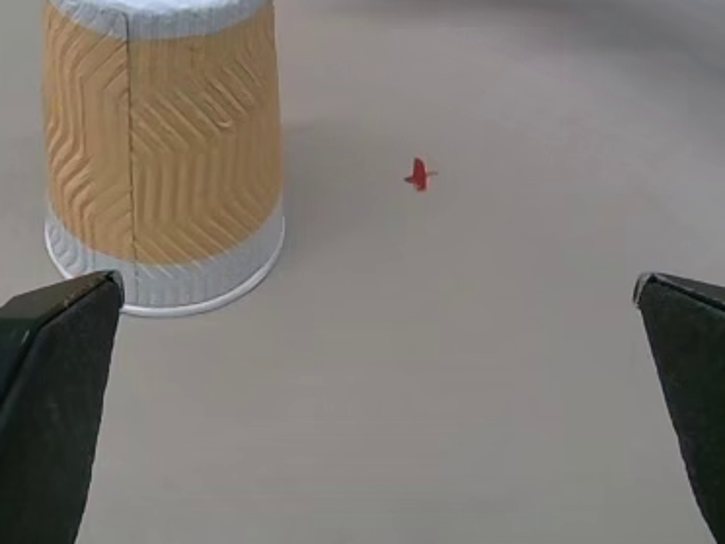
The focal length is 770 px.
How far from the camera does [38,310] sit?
3.06 inches

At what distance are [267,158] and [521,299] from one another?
89 mm

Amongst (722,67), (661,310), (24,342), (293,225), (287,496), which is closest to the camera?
(24,342)

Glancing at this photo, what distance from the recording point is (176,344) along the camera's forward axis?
0.207 meters

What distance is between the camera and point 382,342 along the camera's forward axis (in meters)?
0.218

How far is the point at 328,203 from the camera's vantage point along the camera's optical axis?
0.830ft

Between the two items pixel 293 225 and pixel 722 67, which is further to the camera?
pixel 722 67

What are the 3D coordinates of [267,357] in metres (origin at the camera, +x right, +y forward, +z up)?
(-0.026, 0.209, -0.023)

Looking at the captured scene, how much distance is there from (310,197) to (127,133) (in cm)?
8.4

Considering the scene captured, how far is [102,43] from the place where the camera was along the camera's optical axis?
166mm

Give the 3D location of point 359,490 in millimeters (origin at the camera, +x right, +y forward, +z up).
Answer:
(-1, 186, -52)

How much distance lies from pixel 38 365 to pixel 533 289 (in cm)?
18.8

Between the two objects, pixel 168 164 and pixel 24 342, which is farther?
pixel 168 164

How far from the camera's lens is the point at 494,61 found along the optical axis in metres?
0.328

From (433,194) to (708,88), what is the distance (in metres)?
0.152

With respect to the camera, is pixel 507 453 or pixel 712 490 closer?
pixel 712 490

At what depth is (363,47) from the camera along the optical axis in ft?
1.055

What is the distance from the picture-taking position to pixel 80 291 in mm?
87

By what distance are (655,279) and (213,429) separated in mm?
122

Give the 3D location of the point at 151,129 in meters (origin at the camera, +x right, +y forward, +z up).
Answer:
(-0.050, 0.178, 0.034)

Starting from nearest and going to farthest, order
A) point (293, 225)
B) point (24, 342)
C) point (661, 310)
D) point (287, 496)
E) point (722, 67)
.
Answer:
point (24, 342)
point (661, 310)
point (287, 496)
point (293, 225)
point (722, 67)

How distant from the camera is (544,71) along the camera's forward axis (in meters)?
0.328

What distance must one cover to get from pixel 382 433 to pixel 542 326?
63mm
